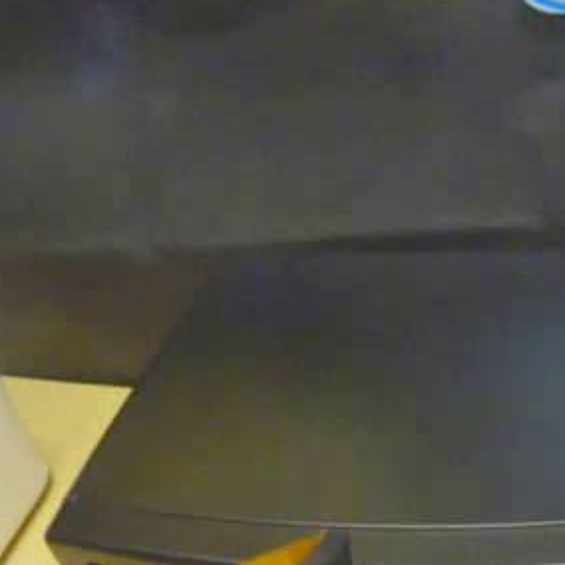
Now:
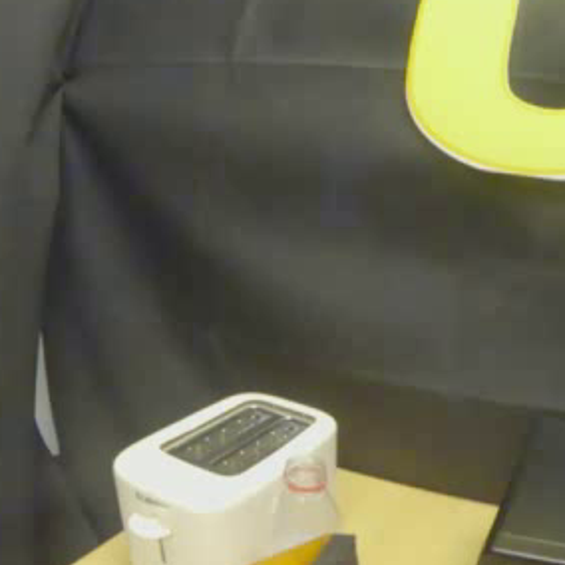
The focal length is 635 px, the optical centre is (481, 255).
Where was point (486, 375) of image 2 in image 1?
[181, 217]
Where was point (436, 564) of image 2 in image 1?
hidden
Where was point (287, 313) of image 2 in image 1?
out of view
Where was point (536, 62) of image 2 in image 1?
out of view
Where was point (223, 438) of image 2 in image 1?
out of view
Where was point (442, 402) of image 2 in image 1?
[141, 270]
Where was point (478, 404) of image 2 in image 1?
[185, 262]
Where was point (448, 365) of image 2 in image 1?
[130, 215]
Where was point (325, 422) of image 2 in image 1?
out of view
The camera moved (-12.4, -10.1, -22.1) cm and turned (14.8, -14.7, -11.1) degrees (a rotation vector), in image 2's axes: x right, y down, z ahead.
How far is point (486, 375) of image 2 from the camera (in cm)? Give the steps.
Match in image 1: (181, 217)
Lens distortion: too large to triangulate
Depth ≈ 74.9 cm
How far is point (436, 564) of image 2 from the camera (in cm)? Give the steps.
Match in image 1: hidden, so can't triangulate
Depth ≈ 62.4 cm
